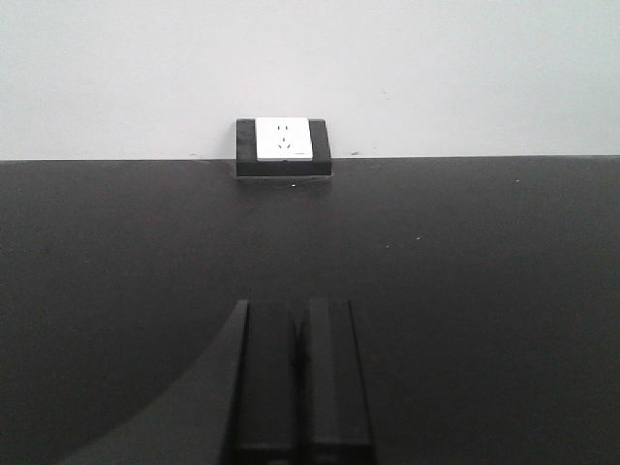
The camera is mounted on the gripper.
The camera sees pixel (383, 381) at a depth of 9.2 cm.
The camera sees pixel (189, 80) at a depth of 75.0 cm.
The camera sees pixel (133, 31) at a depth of 70.9 cm.
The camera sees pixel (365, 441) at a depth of 7.7 cm.
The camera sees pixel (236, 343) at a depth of 10.0 cm.
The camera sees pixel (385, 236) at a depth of 56.0 cm.
